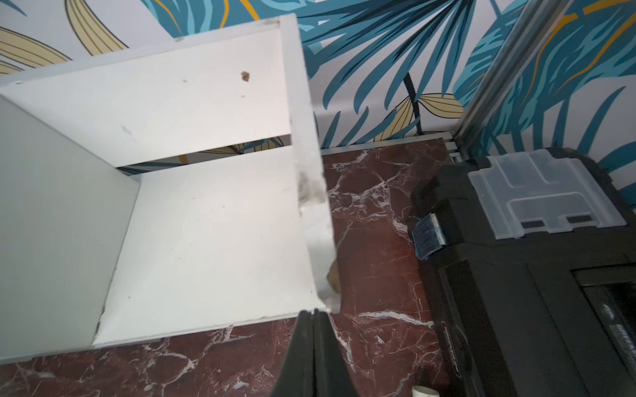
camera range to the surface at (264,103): 172 mm
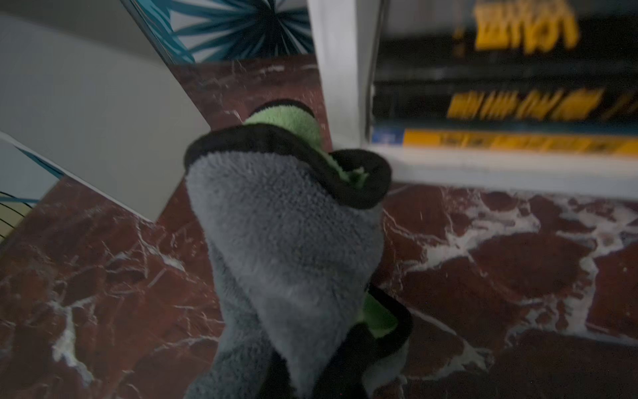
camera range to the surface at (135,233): 266 mm
